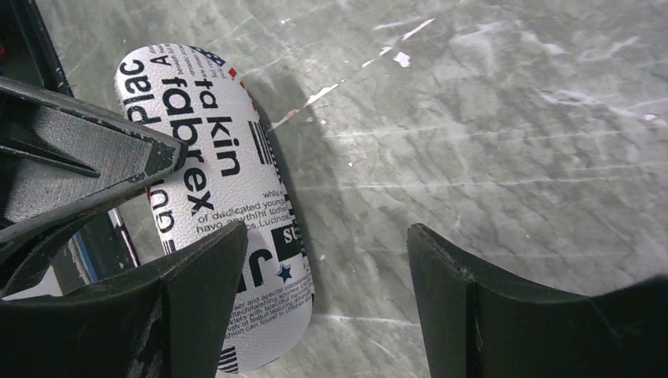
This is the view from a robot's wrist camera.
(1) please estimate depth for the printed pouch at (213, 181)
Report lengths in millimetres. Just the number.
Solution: 149
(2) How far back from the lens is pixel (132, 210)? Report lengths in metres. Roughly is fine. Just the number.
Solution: 0.28
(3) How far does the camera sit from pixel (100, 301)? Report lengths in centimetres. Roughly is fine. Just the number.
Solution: 6
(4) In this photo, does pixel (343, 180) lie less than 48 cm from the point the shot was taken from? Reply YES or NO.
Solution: YES
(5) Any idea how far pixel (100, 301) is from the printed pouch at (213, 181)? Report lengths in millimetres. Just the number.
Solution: 88
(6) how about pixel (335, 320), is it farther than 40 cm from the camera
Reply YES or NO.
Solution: NO
